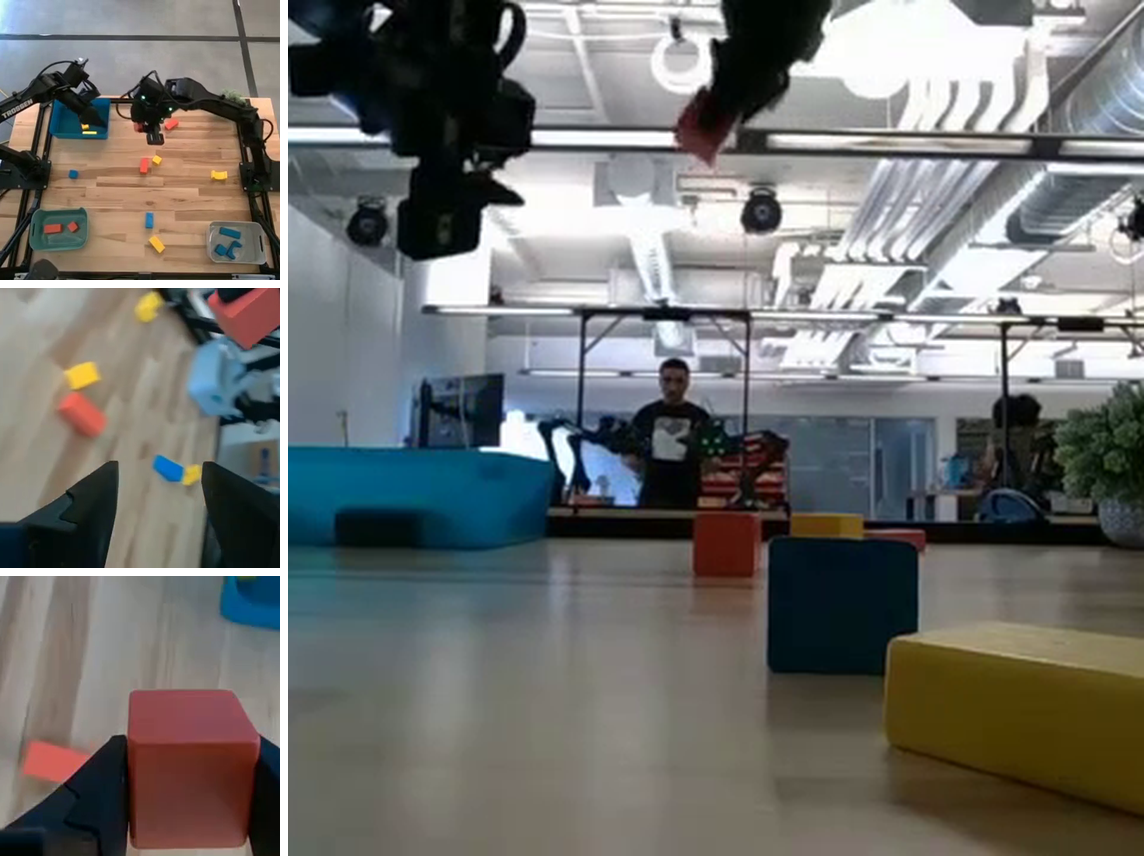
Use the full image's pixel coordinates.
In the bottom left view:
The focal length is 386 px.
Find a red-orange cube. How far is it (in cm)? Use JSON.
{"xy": [190, 767], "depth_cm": 8.4}
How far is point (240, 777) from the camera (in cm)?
8.7
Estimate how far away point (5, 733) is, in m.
0.356
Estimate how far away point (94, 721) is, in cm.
36.7
